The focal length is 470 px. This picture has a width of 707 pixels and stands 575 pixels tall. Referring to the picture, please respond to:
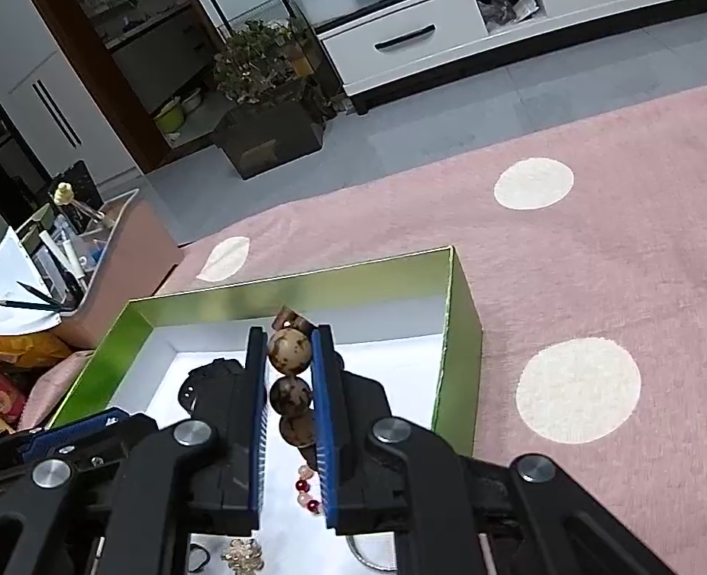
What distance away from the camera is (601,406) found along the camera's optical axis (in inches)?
8.88

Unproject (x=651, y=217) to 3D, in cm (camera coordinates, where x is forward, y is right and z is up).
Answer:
(29.2, 22.0, 4.2)

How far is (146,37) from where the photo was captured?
109.58 inches

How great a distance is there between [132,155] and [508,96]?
6.966 ft

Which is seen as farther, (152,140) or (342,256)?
(152,140)

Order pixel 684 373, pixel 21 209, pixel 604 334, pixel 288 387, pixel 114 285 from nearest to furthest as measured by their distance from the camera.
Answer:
pixel 288 387
pixel 684 373
pixel 604 334
pixel 114 285
pixel 21 209

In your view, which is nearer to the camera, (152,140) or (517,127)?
(517,127)

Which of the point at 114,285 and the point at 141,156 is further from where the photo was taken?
the point at 141,156

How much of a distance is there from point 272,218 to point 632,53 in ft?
4.89

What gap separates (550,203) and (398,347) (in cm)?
16.8

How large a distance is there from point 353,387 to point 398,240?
31.3cm

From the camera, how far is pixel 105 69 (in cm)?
224.1

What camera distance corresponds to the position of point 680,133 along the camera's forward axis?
0.33 meters

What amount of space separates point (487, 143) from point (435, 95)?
1.540ft

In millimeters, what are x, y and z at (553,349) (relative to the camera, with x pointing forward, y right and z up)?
(265, 121, -40)

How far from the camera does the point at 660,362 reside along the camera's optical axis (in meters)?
0.22

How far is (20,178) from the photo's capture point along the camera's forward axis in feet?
10.60

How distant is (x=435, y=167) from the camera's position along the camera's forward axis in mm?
452

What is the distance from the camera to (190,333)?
0.38 metres

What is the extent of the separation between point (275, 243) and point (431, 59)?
1397mm

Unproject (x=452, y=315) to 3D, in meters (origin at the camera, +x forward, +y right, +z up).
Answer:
(0.227, 0.048, -0.014)

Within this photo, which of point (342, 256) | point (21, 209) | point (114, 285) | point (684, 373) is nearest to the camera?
point (684, 373)

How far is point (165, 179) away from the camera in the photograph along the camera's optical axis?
2.33 m
